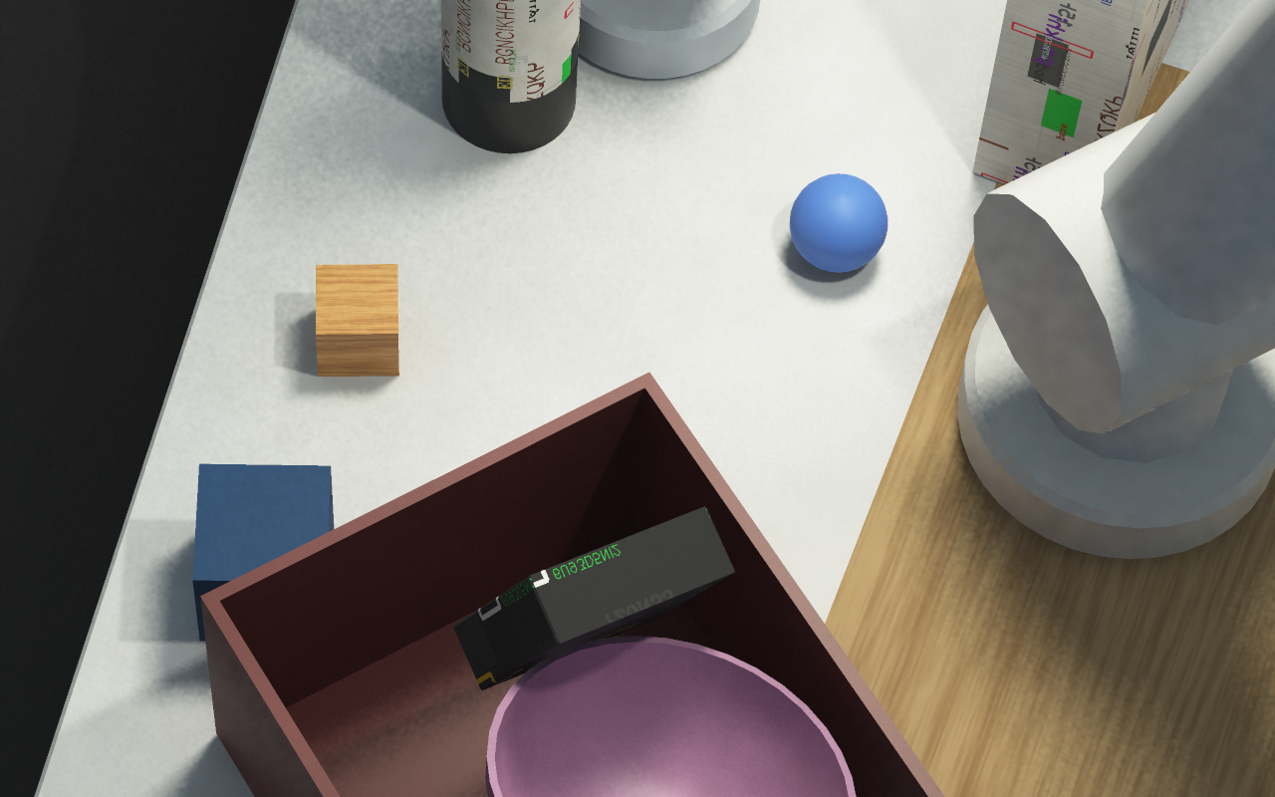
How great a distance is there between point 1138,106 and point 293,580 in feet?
1.545

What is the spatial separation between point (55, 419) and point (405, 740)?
1.811 feet

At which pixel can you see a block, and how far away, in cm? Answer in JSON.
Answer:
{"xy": [357, 320], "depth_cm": 169.4}

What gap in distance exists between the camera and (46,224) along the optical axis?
200.9cm

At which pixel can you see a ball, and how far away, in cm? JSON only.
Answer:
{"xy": [839, 222], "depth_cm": 172.3}

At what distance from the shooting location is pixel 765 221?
1.768 m

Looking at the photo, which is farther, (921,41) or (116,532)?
(116,532)

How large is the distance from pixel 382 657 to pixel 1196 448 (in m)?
0.350

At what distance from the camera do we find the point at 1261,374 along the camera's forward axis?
1.696 metres

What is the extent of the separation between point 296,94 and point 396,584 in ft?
0.953

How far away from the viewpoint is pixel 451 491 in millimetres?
1561

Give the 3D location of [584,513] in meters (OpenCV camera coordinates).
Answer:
(-0.022, 0.047, 1.644)

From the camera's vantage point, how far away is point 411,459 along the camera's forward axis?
170.0 cm

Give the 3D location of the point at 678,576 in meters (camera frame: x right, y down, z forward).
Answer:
(0.015, 0.067, 1.505)

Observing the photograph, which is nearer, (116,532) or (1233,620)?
(1233,620)

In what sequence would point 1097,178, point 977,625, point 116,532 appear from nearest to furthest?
point 1097,178, point 977,625, point 116,532

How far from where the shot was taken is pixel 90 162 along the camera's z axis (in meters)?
2.077

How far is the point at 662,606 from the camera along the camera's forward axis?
4.999 feet

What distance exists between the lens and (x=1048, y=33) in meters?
1.679
